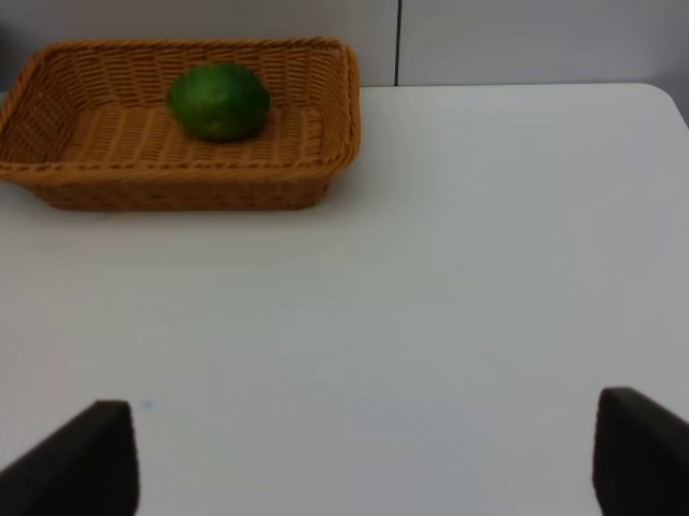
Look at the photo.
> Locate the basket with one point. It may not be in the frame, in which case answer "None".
<184, 190>
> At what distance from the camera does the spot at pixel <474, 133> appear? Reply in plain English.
63.8 centimeters from the camera.
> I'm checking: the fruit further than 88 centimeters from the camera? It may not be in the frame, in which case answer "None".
No.
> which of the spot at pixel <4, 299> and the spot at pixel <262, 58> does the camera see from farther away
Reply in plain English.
My answer is the spot at pixel <262, 58>.
